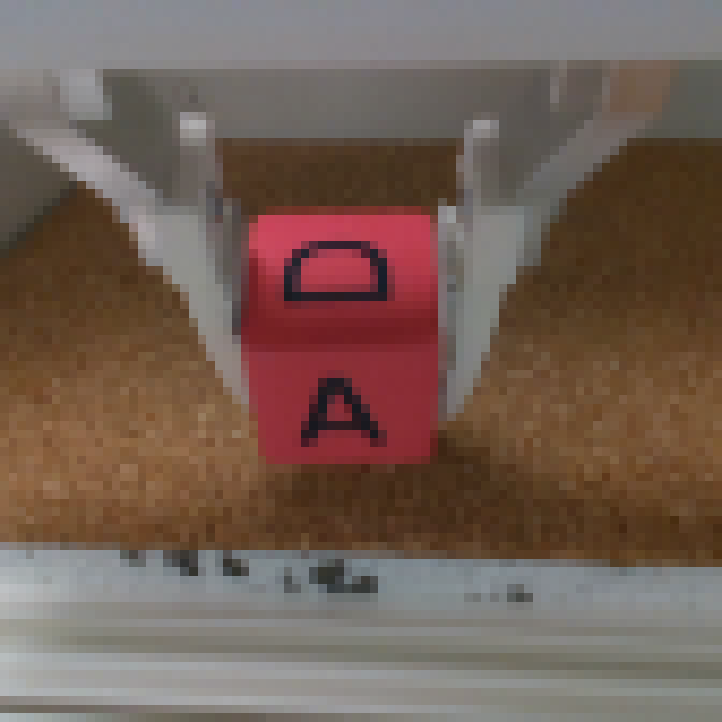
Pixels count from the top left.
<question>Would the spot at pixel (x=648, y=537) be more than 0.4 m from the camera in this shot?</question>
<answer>nope</answer>
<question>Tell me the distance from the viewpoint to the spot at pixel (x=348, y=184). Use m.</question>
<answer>0.389 m</answer>
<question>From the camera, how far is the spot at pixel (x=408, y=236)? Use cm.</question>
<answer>18.3 cm</answer>
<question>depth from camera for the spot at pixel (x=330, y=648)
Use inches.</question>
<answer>6.9 in</answer>
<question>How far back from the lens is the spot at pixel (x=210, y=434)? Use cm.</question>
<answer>21.8 cm</answer>
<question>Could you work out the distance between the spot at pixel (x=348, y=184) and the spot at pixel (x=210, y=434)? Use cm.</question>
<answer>19.7 cm</answer>
